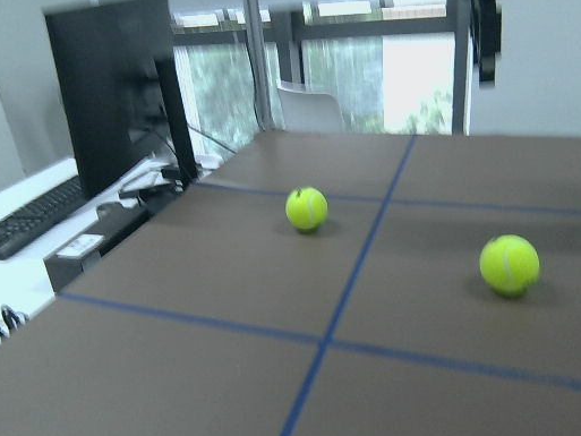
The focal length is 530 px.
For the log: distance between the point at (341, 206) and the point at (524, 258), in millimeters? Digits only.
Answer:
364
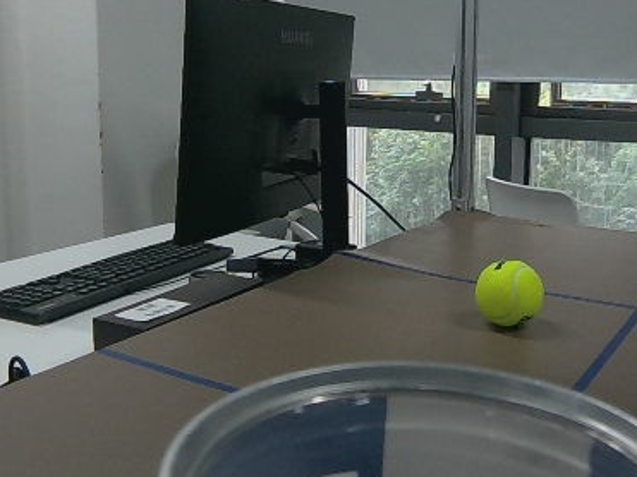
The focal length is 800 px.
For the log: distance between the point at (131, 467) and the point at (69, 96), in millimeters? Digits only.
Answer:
1979
